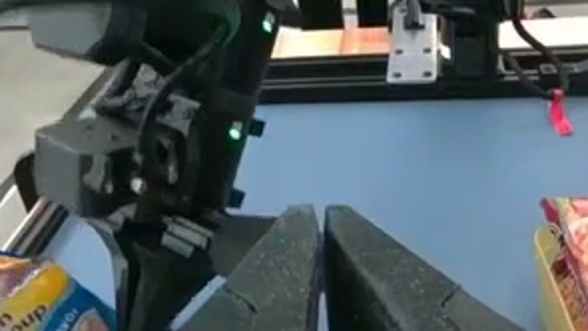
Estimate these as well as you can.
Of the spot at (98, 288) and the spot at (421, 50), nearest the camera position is the spot at (98, 288).
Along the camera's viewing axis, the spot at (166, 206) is 13 inches out.
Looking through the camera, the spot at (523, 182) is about 21 inches away.
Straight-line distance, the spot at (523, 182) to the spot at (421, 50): 9 inches.
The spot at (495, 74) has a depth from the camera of 26 inches.
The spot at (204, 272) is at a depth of 14 inches.
